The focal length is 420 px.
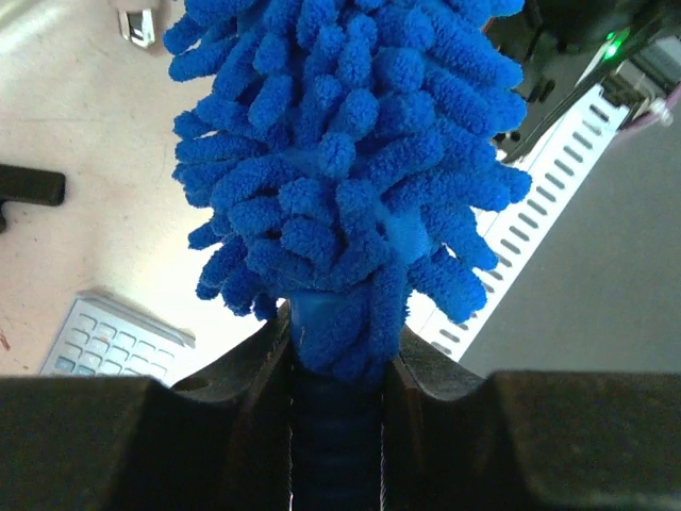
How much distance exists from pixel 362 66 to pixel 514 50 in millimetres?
227

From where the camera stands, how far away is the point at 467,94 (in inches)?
3.58

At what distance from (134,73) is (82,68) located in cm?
2.9

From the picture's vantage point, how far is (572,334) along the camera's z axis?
0.318m

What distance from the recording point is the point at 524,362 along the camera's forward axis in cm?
31.7

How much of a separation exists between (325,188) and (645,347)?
351mm

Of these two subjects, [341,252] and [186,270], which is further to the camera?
[186,270]

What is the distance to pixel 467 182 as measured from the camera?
9.5cm

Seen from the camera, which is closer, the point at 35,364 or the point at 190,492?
the point at 190,492

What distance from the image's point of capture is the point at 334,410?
0.334ft

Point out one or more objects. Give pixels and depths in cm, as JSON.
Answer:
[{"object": "short blue handle", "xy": [338, 346], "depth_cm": 9.8}]

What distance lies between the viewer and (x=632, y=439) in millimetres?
32

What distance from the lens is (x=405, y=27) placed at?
0.087 metres

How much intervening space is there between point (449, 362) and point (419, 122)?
0.051 meters

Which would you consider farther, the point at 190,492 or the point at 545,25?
the point at 545,25

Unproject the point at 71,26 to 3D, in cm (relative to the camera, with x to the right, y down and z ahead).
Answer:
(-15.6, -13.3, 24.0)

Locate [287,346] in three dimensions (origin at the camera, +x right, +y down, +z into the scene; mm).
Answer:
(-13, 22, 100)

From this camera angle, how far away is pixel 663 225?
1.015 feet
